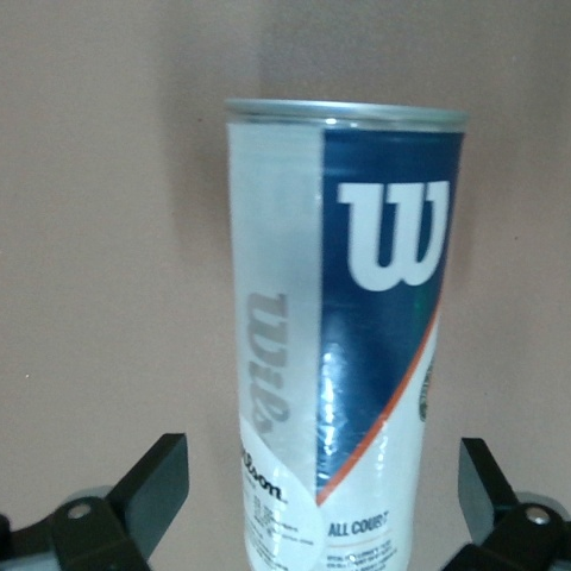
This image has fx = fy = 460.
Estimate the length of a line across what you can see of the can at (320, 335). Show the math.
Real span ≈ 6.6 cm
Opposite edges: (237, 335), (435, 335)
Apparent span = 435 − 237 = 198 px
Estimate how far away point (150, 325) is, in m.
0.216
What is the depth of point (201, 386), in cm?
22.7
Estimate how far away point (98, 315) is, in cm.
21.4
